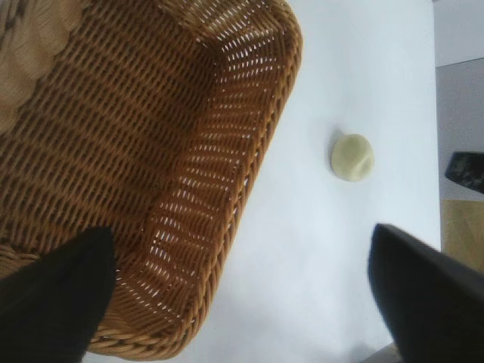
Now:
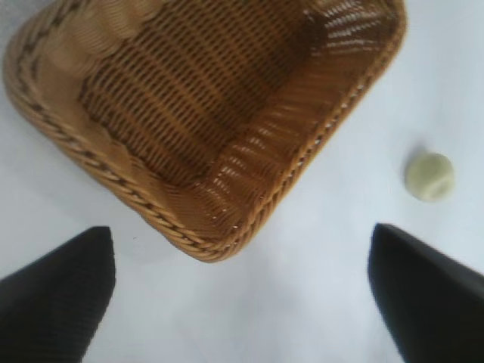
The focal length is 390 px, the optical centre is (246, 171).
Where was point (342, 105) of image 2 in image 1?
[261, 136]
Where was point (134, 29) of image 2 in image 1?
[9, 120]
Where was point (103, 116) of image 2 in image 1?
[1, 233]
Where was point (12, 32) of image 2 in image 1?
out of view
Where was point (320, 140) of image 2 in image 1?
[247, 179]
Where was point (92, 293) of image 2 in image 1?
on the gripper
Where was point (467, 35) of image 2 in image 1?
[355, 13]
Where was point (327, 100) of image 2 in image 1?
[244, 134]
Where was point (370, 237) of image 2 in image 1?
[317, 234]
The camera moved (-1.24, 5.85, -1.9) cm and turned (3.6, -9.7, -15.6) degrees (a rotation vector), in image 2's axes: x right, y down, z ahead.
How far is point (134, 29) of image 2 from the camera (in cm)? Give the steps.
Match in image 1: (9, 120)
Lens distortion: small
Without the rotation = (9, 120) rotated by (-3.6, 9.7, 15.6) degrees = (110, 100)
Disparity in y = 100 − 29 = 71 px
Pixels from centre = 100 − 171 = -71 px
Depth = (focal length × move down − pixels from centre × move ahead) / disparity = (390 × 5.85 − (-71) × (-1.9)) / 71 = (2281.5 − 134.9) / 71 = 2146.6 / 71 = 30.2 cm
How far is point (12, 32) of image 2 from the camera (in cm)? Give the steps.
Match in image 1: out of view, so can't triangulate
Estimated depth ≈ 28.5 cm
